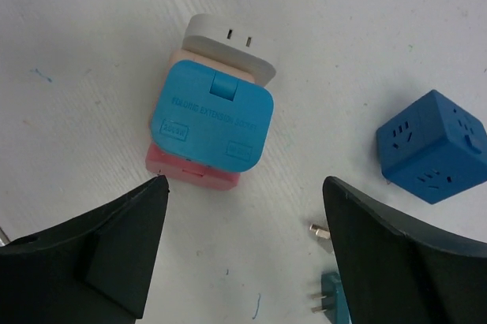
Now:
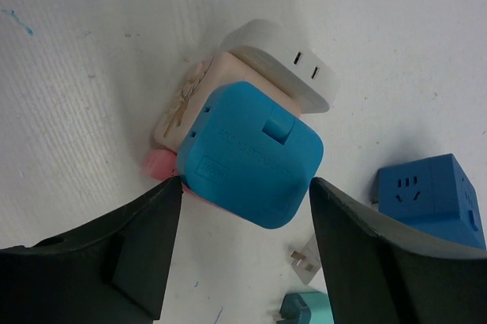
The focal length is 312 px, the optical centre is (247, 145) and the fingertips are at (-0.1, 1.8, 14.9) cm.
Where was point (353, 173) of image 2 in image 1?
[349, 137]
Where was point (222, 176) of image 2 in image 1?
[184, 133]
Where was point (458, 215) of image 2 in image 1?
[447, 138]
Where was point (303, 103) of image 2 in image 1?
[256, 73]
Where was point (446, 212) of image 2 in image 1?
[435, 140]
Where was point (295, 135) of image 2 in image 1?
[241, 92]
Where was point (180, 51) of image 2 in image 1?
[157, 65]
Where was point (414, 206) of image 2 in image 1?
[409, 146]
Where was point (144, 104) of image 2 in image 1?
[140, 114]
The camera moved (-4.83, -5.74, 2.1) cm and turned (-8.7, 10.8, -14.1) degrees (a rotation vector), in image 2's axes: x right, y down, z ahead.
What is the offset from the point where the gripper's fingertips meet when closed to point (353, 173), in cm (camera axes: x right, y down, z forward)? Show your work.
In image 1: (349, 137)
Lens distortion: small
Without the rotation = (349, 137) rotated by (8.7, -10.8, 14.1) degrees = (293, 108)
Parallax in y = 108 - 173 = -65 px
Pixels from centre = 108 - 145 = -37 px
Depth = (focal length * move down - pixels from centre * move ahead) / parallax = (312 * (-5.74) - (-37) * 2.1) / (-65) = (-1790.88 - (-77.7)) / (-65) = -1713.18 / (-65) = 26.4 cm
Right of the camera = (x - centre x) * depth / focal length = (353 - 247) * 26.4 / 312 = 9.0 cm
Down from the camera = (y - centre y) * depth / focal length = (173 - 145) * 26.4 / 312 = 2.4 cm
Offset = (right, down, depth) - fingertips = (9.0, 2.4, 26.4) - (-0.1, 1.8, 14.9) = (9.1, 0.6, 11.5) cm
Between the fingers? no
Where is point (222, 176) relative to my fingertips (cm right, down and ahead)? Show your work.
In image 1: (184, 133)
Lens distortion: small
Without the rotation = (184, 133) rotated by (8.7, -10.8, 14.1) degrees = (129, 59)
Parallax in y = 59 - 176 = -117 px
Pixels from centre = 59 - 145 = -86 px
Depth = (focal length * move down - pixels from centre * move ahead) / parallax = (312 * (-5.74) - (-86) * 2.1) / (-117) = (-1790.88 - (-180.6)) / (-117) = -1610.28 / (-117) = 13.8 cm
Right of the camera = (x - centre x) * depth / focal length = (222 - 247) * 13.8 / 312 = -1.1 cm
Down from the camera = (y - centre y) * depth / focal length = (176 - 145) * 13.8 / 312 = 1.4 cm
Offset = (right, down, depth) - fingertips = (-1.1, 1.4, 13.8) - (-0.1, 1.8, 14.9) = (-1.0, -0.4, -1.1) cm
Between the fingers? maybe
